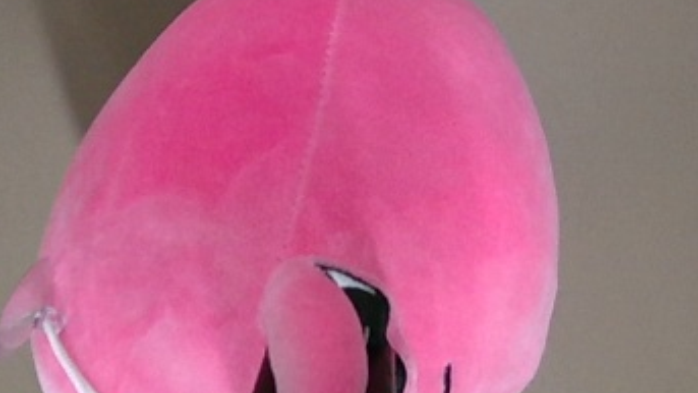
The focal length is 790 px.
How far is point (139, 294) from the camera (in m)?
0.174
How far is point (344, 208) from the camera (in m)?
0.168
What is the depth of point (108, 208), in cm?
18.5
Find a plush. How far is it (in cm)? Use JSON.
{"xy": [328, 123], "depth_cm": 18.1}
